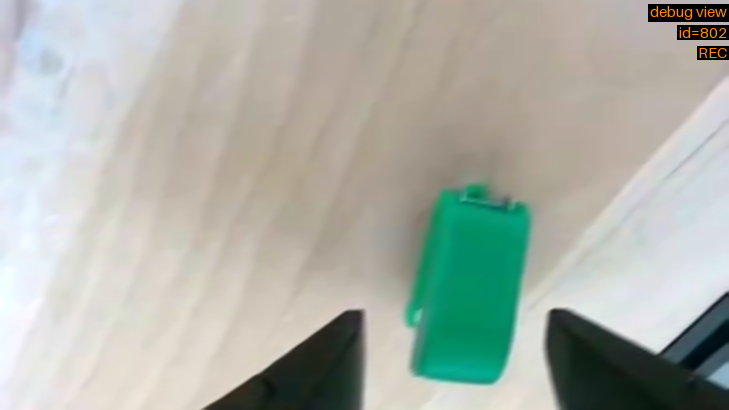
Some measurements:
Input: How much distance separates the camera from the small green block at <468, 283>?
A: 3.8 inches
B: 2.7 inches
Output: A
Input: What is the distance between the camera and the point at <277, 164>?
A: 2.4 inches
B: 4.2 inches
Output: B
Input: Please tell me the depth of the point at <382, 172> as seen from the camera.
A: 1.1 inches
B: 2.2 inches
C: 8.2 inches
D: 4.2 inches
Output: D
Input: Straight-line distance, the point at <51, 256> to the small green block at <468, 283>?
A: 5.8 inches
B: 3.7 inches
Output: B
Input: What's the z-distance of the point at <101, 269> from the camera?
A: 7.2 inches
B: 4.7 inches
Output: B
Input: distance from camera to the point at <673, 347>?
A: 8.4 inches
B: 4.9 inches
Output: B
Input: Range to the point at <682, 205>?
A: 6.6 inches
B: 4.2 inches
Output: B
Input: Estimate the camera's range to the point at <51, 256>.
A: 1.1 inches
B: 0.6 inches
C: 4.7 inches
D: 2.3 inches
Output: C
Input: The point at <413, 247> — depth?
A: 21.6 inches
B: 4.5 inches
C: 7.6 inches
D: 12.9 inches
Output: B
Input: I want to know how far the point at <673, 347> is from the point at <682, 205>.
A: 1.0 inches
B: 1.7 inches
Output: B
